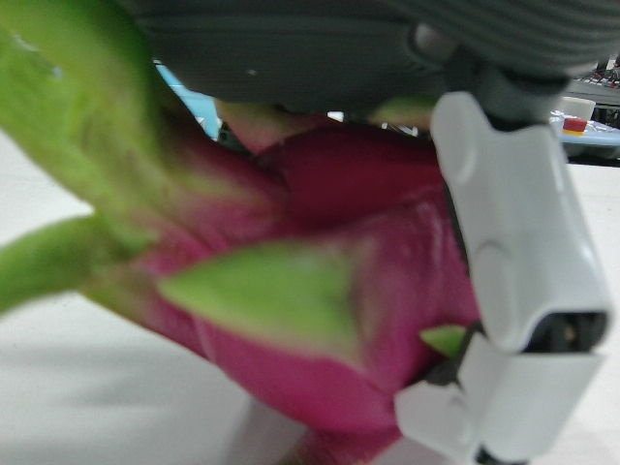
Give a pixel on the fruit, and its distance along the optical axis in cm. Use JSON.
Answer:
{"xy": [358, 291], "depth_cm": 11.1}

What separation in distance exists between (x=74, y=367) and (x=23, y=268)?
0.077 m

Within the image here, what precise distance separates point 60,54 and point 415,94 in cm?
6.9

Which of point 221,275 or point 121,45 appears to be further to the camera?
point 221,275

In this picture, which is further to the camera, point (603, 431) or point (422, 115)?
point (603, 431)

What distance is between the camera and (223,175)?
107 mm

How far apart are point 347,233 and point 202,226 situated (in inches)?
1.42

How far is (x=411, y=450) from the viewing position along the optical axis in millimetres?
154

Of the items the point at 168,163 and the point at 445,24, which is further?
the point at 168,163

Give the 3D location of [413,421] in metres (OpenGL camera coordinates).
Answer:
(0.022, -0.042, -0.098)

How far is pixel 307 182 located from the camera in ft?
0.374

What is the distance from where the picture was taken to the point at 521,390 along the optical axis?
0.248 feet

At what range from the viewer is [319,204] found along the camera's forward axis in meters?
0.114

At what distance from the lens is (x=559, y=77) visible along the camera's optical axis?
0.235 ft

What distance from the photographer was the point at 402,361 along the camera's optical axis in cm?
10.7

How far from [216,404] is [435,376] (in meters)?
0.100

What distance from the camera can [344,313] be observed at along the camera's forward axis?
0.361 feet

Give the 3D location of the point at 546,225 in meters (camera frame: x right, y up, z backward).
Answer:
(0.038, 0.001, -0.073)
